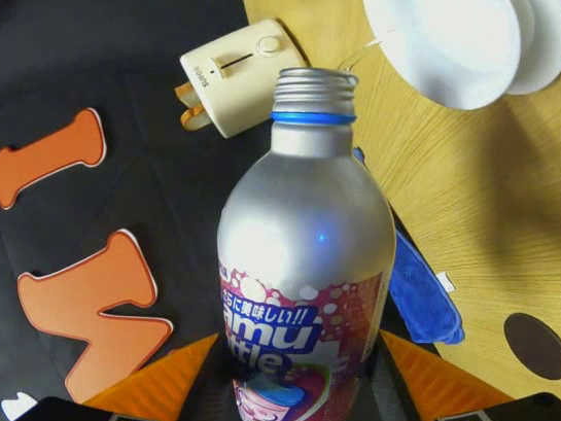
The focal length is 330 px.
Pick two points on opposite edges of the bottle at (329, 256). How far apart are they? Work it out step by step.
Real size ≈ 5.4 cm
Edge pixels: (219, 256), (393, 256)
Size in the image = 393 - 219 = 174 px
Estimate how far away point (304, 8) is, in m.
0.337
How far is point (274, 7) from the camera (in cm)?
41.1
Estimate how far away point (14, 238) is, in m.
0.510
